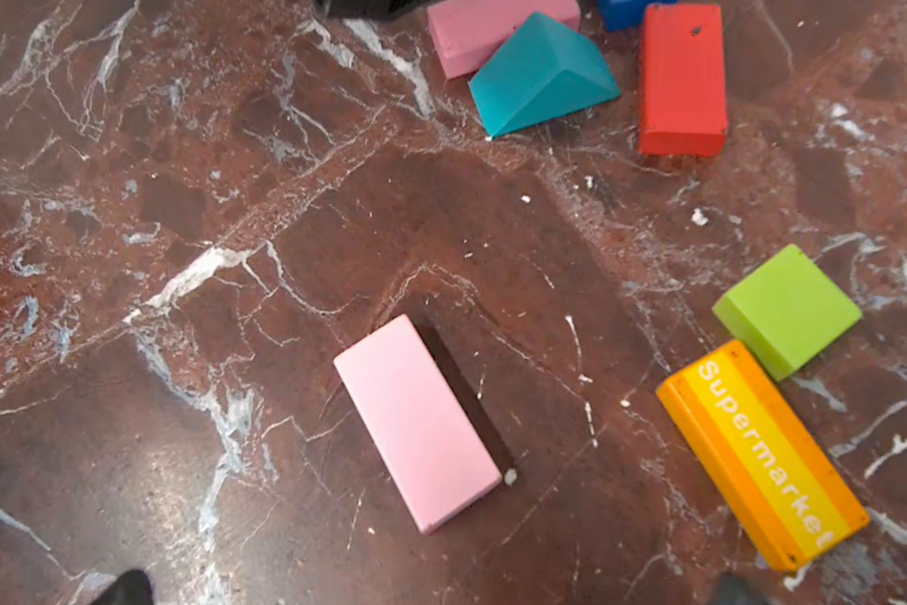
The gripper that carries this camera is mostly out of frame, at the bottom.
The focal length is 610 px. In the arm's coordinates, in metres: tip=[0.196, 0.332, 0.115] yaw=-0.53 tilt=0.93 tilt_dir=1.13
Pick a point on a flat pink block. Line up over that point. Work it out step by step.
Flat pink block: at (416, 425)
Spot straight below the gripper: (461, 585)
Error right in the image ≈ -0.012 m
Error up in the image ≈ 0.044 m
Image right, in the arm's axes = (cos(yaw), sin(yaw)) = (cos(-0.53), sin(-0.53)) = (0.863, -0.506)
Image up, in the arm's axes = (-sin(yaw), cos(yaw)) = (0.506, 0.863)
Move = error right · image right + error up · image up = -0.012 · (0.863, -0.506) + 0.044 · (0.506, 0.863) = (0.012, 0.044) m
Target = tip + move = (0.196, 0.332) + (0.012, 0.044) = (0.208, 0.376) m
Distance to move = √(0.012² + 0.044²) = 0.046 m
Lined up to begin with (within 0.02 m)? 0.046 ≥ 0.02, so no
